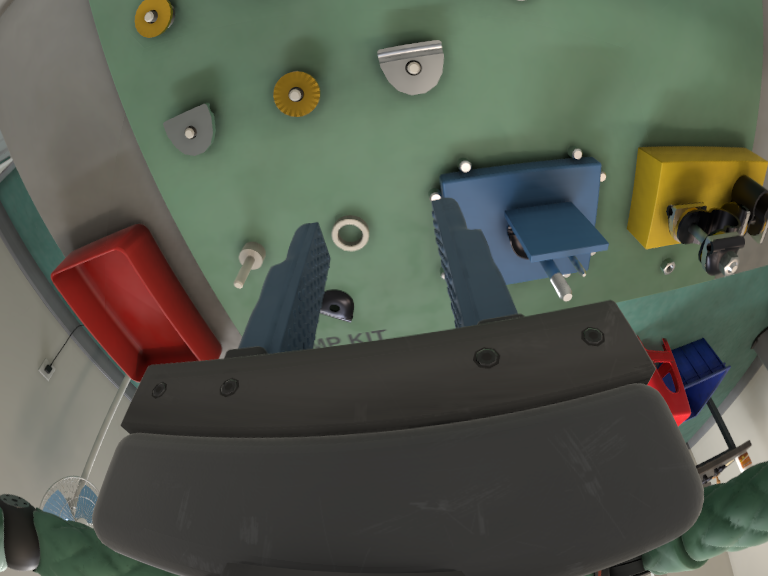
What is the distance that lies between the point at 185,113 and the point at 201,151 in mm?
27

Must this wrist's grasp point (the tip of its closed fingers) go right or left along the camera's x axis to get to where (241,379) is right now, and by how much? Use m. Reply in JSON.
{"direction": "left", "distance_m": 0.027}

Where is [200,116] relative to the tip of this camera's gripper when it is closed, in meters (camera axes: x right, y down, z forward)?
(-0.105, -0.076, 0.022)

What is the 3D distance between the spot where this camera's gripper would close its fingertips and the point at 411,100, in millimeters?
93

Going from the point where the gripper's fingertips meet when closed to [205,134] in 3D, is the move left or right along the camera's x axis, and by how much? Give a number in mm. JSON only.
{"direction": "left", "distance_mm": 104}

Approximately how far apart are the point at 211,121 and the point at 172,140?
0.102 feet

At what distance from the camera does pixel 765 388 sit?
5.590 feet

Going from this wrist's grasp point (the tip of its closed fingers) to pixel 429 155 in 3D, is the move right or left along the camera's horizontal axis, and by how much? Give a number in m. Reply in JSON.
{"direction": "right", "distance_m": 0.030}

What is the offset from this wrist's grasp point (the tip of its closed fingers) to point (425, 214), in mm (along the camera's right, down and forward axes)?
(30, -25, 83)

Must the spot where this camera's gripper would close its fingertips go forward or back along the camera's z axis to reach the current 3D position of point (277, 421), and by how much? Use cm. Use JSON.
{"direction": "back", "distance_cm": 9.3}

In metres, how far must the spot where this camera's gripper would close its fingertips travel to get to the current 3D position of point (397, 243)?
0.099

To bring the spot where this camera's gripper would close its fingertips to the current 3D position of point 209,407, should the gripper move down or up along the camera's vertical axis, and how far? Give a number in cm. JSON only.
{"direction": "down", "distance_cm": 4.9}

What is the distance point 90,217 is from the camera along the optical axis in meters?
0.239

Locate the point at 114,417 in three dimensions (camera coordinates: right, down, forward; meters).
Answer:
(-1.608, 0.773, 1.594)

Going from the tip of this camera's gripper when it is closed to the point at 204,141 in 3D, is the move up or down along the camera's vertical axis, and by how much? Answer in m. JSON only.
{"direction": "up", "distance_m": 0.063}

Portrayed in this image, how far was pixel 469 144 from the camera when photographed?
0.202 metres

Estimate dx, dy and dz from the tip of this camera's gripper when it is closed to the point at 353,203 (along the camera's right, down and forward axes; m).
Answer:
(-0.018, -0.031, 0.078)

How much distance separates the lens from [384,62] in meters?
0.160

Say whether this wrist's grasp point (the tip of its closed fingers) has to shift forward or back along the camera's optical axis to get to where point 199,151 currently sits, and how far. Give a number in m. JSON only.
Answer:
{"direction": "forward", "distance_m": 0.036}

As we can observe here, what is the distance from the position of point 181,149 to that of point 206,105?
34mm
